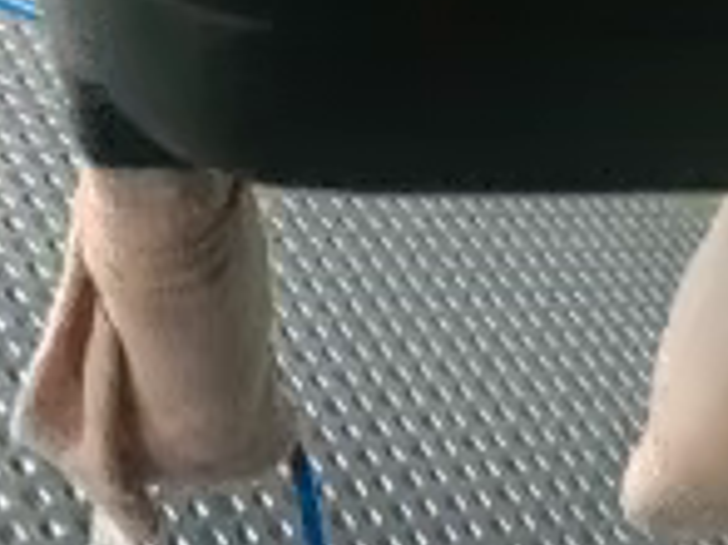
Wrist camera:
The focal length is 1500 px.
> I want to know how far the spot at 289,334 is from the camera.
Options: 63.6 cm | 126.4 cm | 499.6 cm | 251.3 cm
63.6 cm
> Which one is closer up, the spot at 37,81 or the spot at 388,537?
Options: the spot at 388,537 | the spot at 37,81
the spot at 388,537
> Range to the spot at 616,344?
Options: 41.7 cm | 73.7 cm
73.7 cm
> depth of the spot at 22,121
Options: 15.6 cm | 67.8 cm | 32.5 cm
67.8 cm
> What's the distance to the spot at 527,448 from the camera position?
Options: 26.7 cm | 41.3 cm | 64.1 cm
64.1 cm
